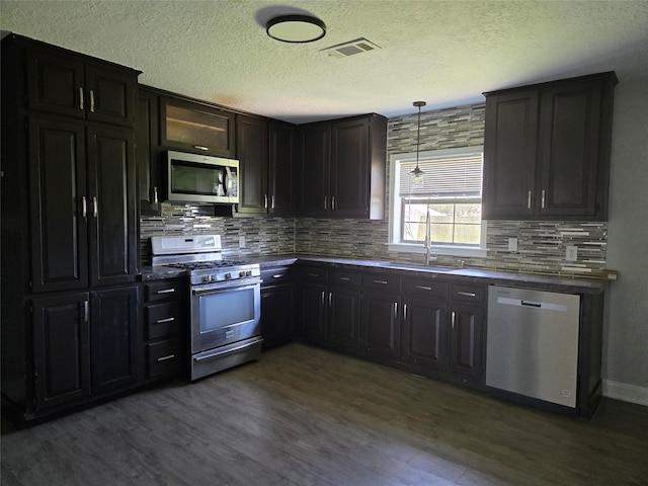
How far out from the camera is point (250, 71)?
10.2 ft

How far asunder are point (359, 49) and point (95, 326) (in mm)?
2589

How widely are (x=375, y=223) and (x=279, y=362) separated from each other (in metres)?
1.80

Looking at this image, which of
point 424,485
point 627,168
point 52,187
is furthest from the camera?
point 627,168

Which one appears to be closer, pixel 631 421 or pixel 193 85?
pixel 631 421

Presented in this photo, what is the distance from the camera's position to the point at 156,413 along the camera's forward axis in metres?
2.95

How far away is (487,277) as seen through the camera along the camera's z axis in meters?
3.28

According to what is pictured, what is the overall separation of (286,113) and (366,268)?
183 centimetres

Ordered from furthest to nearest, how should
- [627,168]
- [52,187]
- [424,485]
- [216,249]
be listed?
[216,249] → [627,168] → [52,187] → [424,485]

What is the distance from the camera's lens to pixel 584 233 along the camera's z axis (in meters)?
3.40

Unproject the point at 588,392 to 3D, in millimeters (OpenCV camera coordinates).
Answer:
(1822, 1028, 2912)

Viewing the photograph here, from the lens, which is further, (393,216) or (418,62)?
(393,216)

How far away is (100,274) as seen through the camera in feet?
9.82

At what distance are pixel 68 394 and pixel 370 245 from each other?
10.1ft

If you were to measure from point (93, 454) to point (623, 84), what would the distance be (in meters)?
4.43

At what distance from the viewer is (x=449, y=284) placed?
137 inches

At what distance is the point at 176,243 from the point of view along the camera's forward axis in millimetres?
3955

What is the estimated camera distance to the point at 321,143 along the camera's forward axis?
15.4 ft

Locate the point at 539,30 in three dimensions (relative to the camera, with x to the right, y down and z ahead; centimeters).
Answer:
(119, -118, 235)

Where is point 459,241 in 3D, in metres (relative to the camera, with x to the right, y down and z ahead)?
(1.32, -0.01, 4.13)

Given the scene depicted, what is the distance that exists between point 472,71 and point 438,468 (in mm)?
2616

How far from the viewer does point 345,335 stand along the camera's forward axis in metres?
4.20

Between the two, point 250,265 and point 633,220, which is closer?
point 633,220
